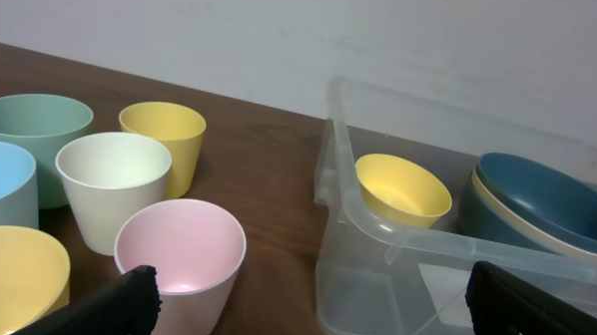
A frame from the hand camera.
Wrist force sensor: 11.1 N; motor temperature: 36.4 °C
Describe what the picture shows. Several colourful cups stand on a dark brown wooden surface beside a clear bin holding a yellow item and dark blue and cream items, with dark gripper tips at the bottom edge.
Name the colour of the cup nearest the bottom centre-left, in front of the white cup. Pink
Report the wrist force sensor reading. The wrist force sensor reads 11.1 N.
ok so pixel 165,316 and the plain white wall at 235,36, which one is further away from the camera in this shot the plain white wall at 235,36
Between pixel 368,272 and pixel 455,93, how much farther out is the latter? 36.7 centimeters
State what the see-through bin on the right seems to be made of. Clear plastic
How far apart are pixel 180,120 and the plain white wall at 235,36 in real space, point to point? 25.9 centimeters
